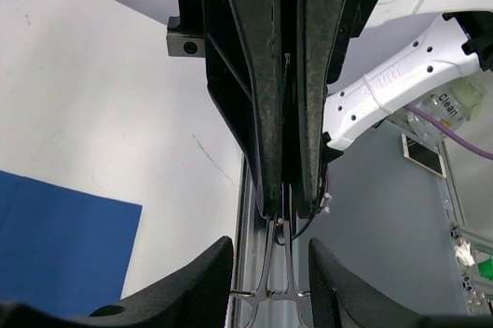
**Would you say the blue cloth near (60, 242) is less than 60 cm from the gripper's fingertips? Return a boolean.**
True

